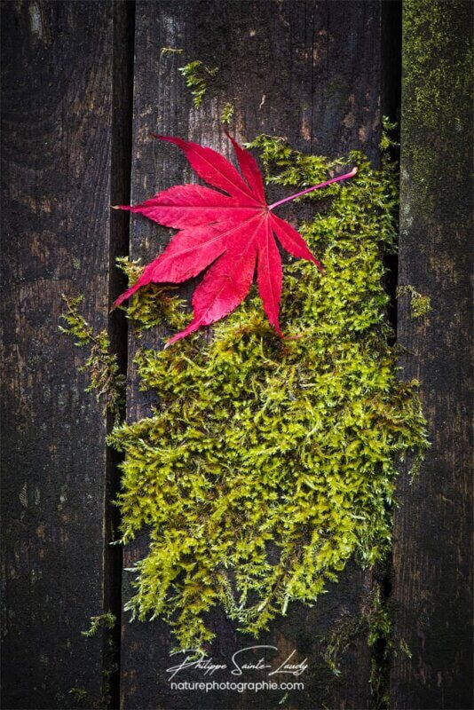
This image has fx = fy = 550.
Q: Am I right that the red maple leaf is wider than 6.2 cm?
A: yes
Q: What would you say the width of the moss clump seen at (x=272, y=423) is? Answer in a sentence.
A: Side to side, the width of the moss clump seen at (x=272, y=423) is about 10.2 cm.
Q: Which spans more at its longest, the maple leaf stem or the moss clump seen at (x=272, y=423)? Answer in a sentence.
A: Comparing the real dimensions of the maple leaf stem and the moss clump seen at (x=272, y=423), the bigger is the moss clump.
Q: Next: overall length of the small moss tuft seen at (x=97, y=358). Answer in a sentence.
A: The physical length of the small moss tuft seen at (x=97, y=358) comes to roughly 5.3 cm.
